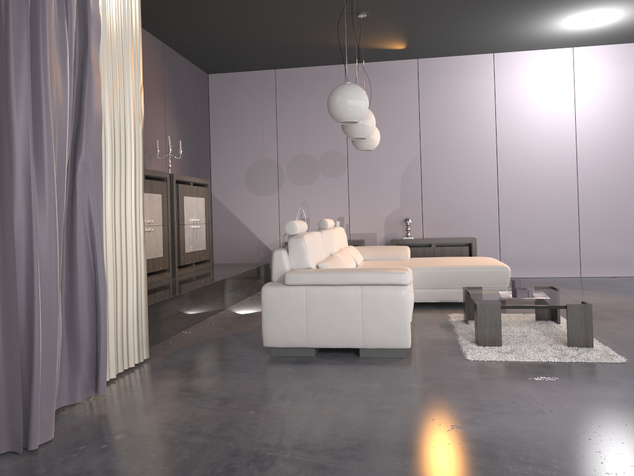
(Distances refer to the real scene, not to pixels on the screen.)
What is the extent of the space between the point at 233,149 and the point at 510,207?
392cm

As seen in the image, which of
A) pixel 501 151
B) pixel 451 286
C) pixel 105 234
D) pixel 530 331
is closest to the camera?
pixel 105 234

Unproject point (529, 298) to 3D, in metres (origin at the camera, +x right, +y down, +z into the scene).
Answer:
(1.42, 0.58, 3.67)

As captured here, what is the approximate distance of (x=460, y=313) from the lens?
4719 millimetres

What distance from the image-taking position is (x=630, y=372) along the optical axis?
292 cm

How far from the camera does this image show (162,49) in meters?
6.49

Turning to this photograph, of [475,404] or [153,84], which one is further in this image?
[153,84]

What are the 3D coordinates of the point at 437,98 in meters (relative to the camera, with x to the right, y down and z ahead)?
(1.64, -1.52, 7.45)

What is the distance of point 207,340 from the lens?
400 centimetres

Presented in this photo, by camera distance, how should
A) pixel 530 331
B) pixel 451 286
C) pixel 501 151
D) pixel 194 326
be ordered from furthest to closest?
pixel 501 151 → pixel 451 286 → pixel 194 326 → pixel 530 331

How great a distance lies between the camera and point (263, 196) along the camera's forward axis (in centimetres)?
783

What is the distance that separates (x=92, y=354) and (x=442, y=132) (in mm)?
5807

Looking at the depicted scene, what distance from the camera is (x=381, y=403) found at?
256cm

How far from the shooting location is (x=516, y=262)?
7262 mm

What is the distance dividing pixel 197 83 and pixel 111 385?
5.36 meters

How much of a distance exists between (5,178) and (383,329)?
2199 mm

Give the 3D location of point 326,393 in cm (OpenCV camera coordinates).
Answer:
(5, 91, 272)

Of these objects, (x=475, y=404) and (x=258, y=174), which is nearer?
(x=475, y=404)

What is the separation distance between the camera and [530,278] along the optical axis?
23.5ft

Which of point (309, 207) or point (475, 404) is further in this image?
point (309, 207)

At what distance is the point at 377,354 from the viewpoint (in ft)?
11.1

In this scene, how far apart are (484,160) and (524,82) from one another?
115cm

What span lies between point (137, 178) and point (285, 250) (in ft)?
3.48
